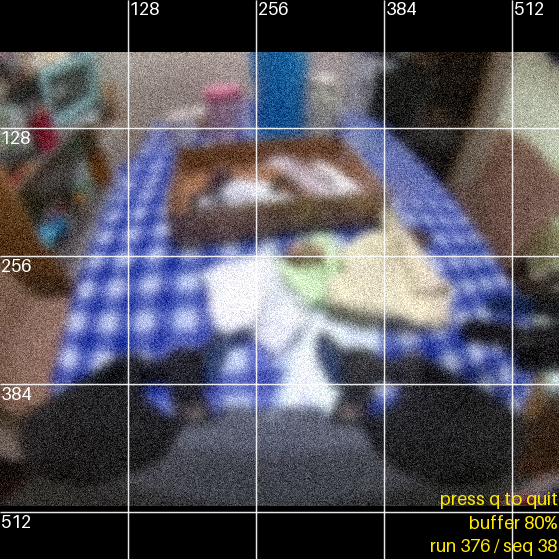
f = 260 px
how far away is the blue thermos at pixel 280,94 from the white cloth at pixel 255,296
About 49.9 cm, straight-line.
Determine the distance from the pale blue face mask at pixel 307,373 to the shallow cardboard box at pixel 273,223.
Approximately 20.8 cm.
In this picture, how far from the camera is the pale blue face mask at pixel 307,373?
Close to 25.9 cm.
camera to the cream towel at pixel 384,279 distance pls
Depth: 31.4 cm.
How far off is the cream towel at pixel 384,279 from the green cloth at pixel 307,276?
Roughly 10.2 cm.
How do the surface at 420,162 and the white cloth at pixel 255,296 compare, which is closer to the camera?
The white cloth at pixel 255,296 is closest.
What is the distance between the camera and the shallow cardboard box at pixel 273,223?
About 36.4 cm.
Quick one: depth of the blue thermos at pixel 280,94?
Somewhere near 51.1 cm.
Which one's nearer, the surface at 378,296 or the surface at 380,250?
It's the surface at 378,296.
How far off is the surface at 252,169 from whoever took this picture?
I'd estimate 49.9 cm.
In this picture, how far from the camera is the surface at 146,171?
It's 50.3 cm away.
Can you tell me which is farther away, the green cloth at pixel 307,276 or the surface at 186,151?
The surface at 186,151 is the farther one.
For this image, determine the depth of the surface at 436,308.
That's 29.6 cm.
